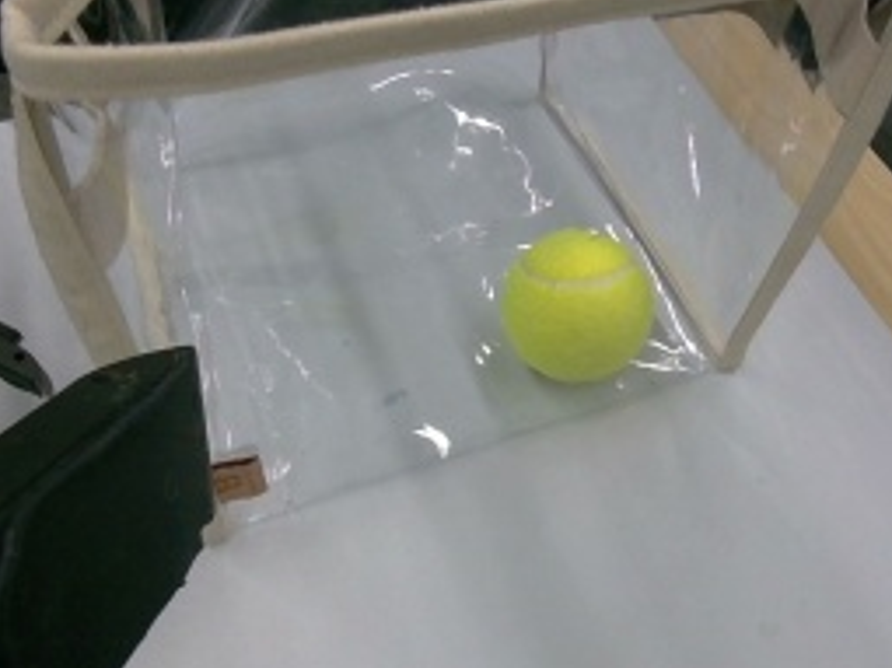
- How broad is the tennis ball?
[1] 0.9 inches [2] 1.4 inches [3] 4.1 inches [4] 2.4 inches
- [4] 2.4 inches
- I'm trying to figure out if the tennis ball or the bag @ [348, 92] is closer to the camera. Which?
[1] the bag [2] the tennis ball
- [2] the tennis ball
